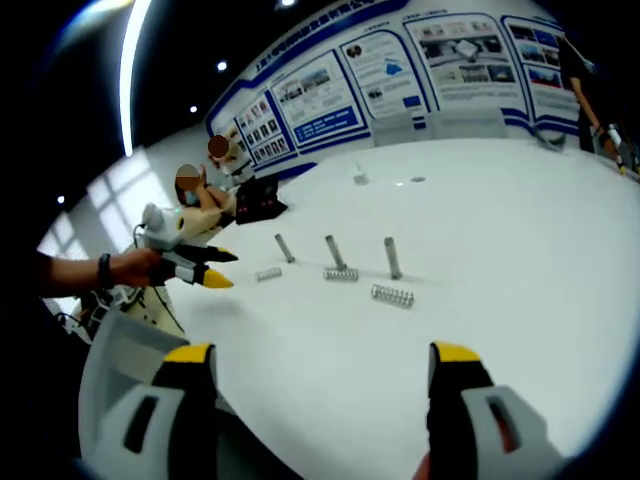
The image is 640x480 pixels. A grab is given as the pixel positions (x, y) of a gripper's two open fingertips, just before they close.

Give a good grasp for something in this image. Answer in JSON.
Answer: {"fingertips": [[361, 290], [428, 305]]}

